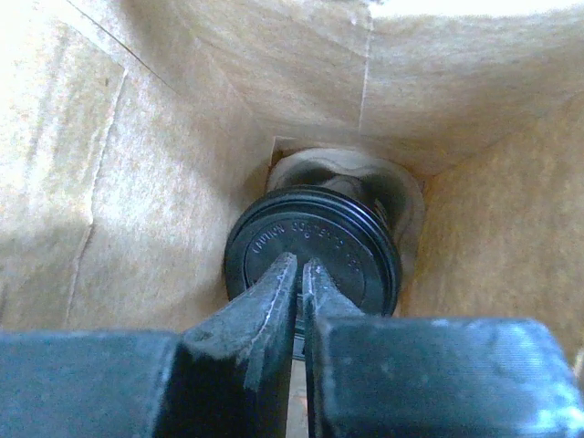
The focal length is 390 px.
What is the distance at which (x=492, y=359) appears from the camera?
0.03 meters

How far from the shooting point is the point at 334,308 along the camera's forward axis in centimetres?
9.2

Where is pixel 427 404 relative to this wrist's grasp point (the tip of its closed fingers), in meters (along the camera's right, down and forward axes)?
(0.007, -0.003, -0.120)

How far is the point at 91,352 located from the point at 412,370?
2.7 cm

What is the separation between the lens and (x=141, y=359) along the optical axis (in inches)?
1.38

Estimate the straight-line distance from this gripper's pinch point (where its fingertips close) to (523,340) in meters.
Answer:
0.12

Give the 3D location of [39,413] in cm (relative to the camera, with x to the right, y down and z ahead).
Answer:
(-2.0, 1.5, 3.2)

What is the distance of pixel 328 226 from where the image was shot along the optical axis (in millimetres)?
151

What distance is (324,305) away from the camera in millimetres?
94

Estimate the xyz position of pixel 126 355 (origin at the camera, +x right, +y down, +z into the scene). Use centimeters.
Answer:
(-1.4, 1.2, 3.4)

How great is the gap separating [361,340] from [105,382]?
0.070 feet

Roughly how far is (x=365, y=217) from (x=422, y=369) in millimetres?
124

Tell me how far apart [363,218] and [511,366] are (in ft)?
0.41

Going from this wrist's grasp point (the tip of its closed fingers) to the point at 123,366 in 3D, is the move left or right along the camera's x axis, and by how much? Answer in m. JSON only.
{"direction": "left", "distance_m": 0.017}

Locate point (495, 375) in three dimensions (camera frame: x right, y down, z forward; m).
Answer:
(0.017, 0.013, 0.031)

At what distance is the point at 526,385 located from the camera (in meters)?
0.03

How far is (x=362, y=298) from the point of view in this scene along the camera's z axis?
157 millimetres

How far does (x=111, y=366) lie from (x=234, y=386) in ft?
0.08

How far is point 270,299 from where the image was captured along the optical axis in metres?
0.10

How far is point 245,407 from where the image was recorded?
0.06m
